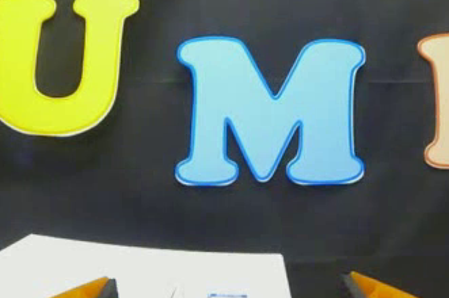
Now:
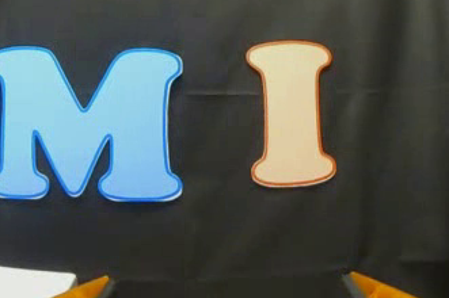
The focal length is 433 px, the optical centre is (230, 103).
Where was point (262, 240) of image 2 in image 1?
[433, 220]
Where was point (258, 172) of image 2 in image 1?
[431, 155]
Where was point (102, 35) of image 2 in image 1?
[286, 26]
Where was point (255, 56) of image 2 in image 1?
[426, 47]
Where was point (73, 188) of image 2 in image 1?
[262, 174]
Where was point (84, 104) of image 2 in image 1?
[275, 92]
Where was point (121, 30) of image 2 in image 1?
[304, 22]
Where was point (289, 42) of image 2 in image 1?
out of view
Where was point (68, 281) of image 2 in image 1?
[281, 260]
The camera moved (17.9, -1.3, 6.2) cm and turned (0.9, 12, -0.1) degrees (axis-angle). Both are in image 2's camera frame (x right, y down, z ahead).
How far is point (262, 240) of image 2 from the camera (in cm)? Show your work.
Same point in image 1: (433, 220)
Lens distortion: too large to triangulate
Estimated depth ≈ 77.9 cm
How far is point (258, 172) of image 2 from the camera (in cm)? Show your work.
Same point in image 1: (431, 155)
Lens distortion: too large to triangulate
Estimated depth ≈ 79.2 cm
